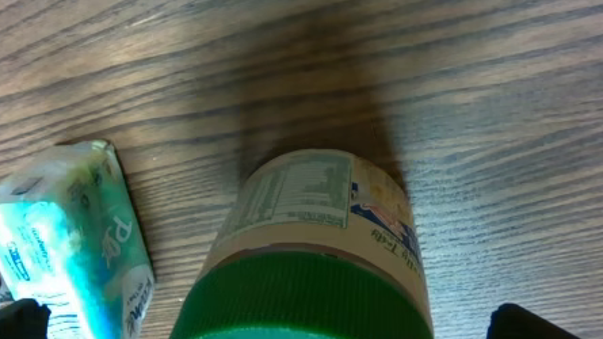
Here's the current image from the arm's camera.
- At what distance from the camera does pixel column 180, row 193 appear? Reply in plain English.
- It's about 173 mm away.
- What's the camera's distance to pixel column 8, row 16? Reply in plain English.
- About 148 mm.
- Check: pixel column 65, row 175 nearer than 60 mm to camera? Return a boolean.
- false
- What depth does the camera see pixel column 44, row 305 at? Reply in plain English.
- Estimated at 136 mm.
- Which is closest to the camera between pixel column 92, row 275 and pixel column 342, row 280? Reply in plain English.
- pixel column 342, row 280
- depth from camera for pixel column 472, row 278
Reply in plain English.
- 174 mm, roughly.
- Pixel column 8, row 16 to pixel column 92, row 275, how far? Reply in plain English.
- Just about 96 mm.
